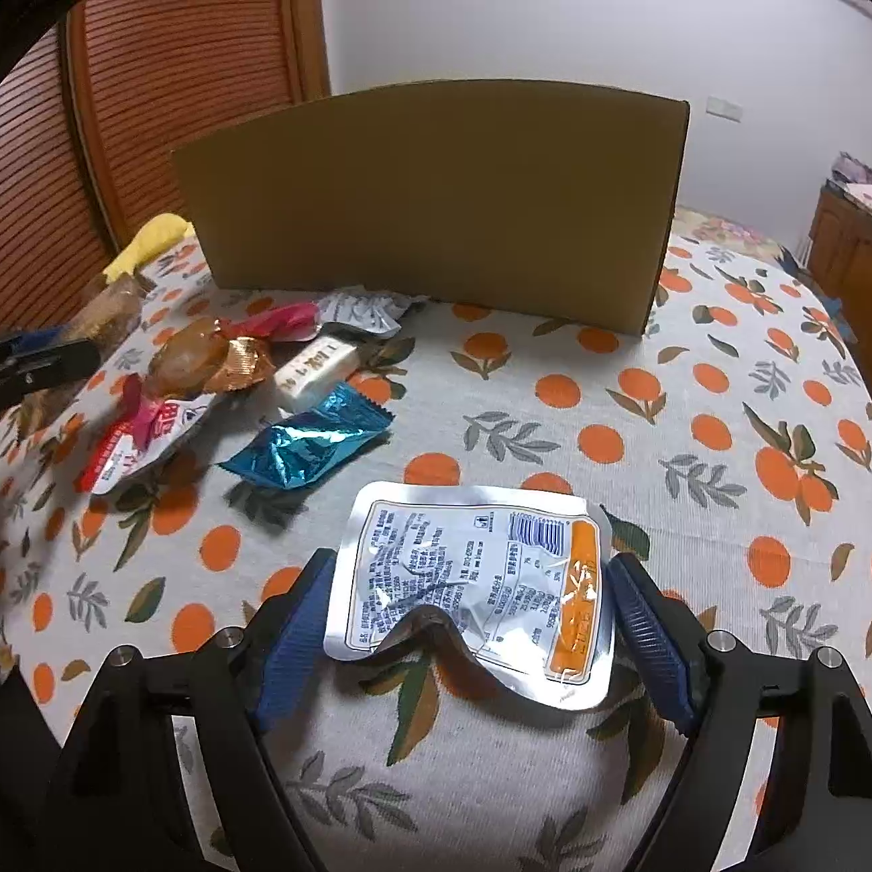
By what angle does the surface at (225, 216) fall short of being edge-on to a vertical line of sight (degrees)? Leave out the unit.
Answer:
2
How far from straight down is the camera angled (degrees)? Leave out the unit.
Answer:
41
